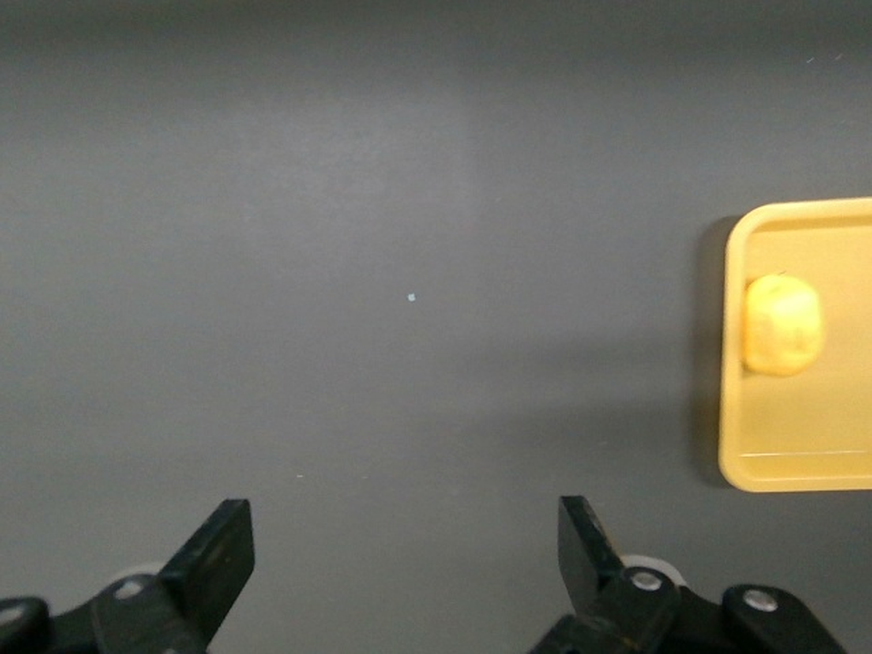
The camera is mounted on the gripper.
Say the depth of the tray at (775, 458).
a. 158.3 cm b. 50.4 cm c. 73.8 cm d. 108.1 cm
b. 50.4 cm
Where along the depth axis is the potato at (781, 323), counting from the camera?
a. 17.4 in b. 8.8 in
a. 17.4 in
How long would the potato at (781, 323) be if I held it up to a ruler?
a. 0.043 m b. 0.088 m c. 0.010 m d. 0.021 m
b. 0.088 m
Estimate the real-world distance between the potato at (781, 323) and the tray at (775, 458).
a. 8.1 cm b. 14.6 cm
b. 14.6 cm
